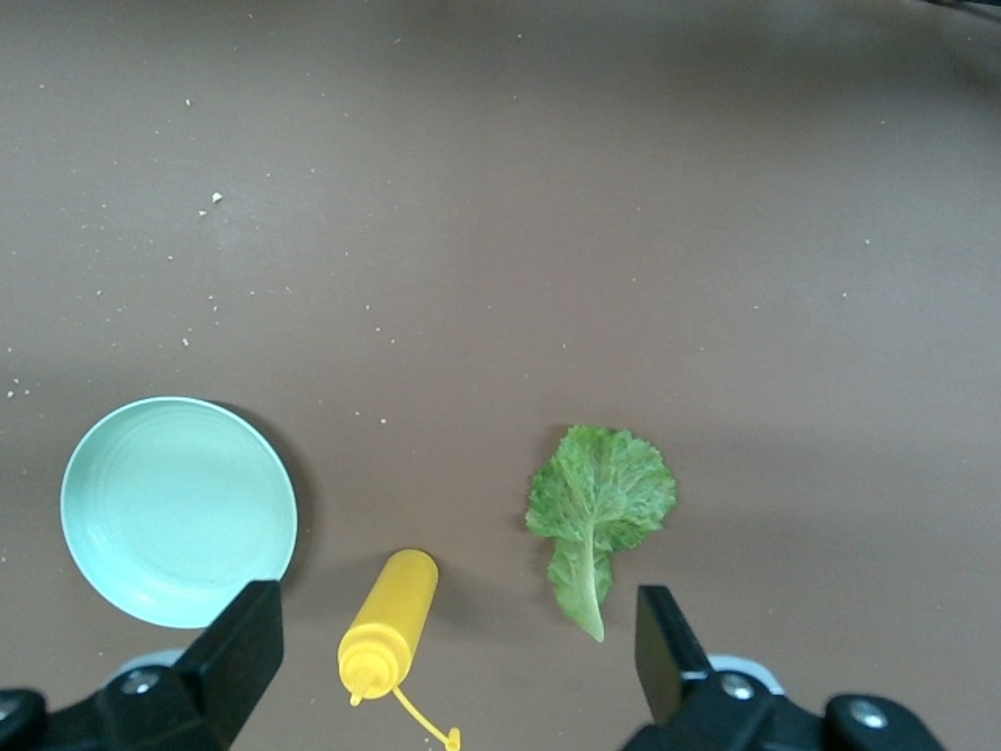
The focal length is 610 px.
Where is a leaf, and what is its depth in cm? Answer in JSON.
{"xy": [602, 493], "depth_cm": 49.3}
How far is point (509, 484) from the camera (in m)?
0.51
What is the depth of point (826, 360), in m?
0.49
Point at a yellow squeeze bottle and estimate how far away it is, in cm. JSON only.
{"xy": [377, 650], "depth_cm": 37.2}
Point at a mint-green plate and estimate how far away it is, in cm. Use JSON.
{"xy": [179, 499], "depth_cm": 51.9}
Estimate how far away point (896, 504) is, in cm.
50.7
